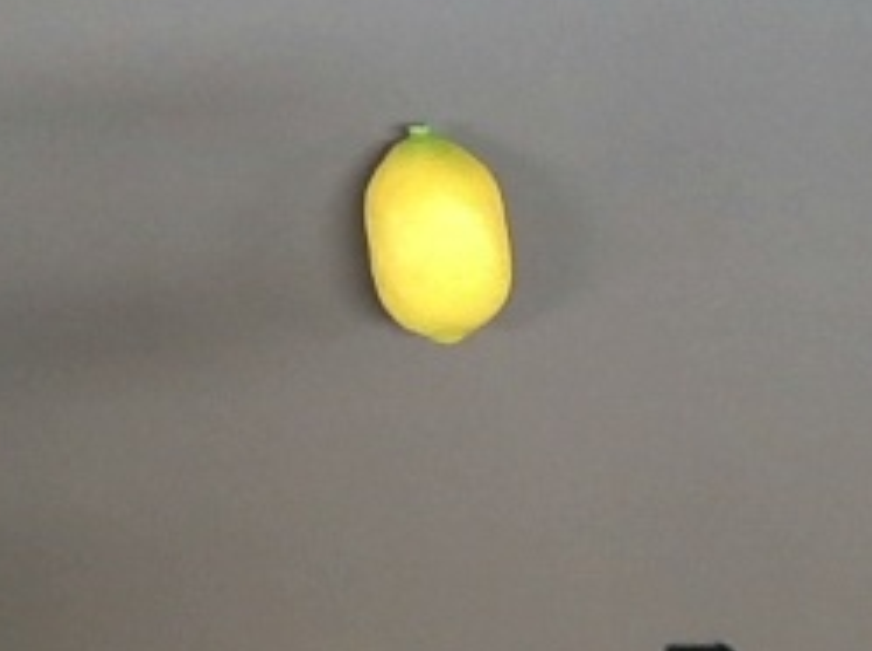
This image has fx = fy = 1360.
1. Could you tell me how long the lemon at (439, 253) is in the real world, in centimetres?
9.1 centimetres
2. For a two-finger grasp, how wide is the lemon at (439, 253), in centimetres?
5.6 centimetres
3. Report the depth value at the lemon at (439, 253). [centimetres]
54.5 centimetres
